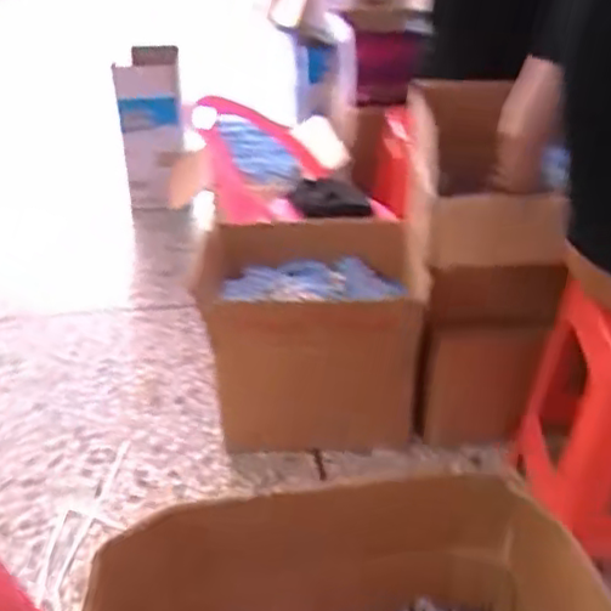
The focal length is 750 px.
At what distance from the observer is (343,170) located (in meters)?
1.842

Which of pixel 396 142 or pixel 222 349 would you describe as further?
pixel 396 142

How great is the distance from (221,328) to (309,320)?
17.5 cm

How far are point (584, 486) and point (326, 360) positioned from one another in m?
0.574

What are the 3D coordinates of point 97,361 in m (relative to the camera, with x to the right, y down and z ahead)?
(-0.492, 0.133, 1.782)

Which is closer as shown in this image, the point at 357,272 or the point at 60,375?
the point at 357,272

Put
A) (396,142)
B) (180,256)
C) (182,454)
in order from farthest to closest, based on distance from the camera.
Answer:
(180,256) > (396,142) > (182,454)

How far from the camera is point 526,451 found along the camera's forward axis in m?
1.527

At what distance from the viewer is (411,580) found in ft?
3.248

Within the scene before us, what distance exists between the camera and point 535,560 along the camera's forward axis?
87.2 cm

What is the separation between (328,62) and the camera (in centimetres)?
224.9

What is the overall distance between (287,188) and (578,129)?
2.724ft

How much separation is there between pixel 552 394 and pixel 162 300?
3.376 feet

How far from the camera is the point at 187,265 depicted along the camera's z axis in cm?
217.7

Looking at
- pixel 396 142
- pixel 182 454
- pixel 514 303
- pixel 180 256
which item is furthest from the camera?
pixel 180 256

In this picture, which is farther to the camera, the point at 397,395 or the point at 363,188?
the point at 363,188

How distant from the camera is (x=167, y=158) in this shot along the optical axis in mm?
2063

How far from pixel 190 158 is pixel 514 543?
140.7cm

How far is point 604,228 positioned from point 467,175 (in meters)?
0.289

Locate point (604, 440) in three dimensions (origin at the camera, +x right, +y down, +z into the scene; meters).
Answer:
(0.565, 0.255, 1.410)

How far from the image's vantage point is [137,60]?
2.173 meters

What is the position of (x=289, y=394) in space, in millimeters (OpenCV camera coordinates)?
(-30, 171, 1441)

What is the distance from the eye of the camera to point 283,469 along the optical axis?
1546 millimetres
